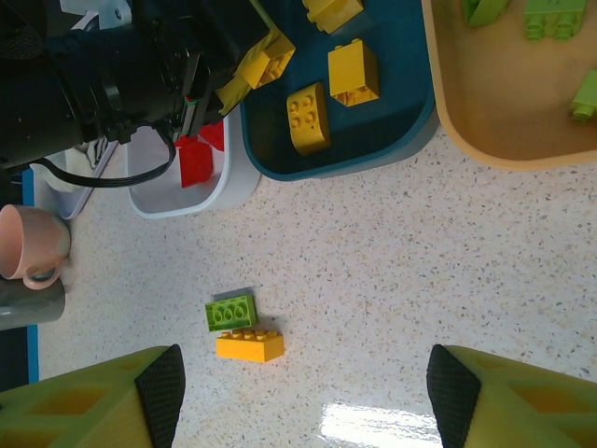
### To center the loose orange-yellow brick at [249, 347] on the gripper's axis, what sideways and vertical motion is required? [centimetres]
left: 5.0 cm, down: 18.4 cm

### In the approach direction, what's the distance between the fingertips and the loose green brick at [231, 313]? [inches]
9.4 in

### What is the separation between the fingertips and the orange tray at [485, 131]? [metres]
0.243 m

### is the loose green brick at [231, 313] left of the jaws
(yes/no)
yes

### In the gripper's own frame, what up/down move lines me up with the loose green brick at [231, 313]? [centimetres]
down: 18.1 cm

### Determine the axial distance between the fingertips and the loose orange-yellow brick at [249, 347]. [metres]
0.193 m

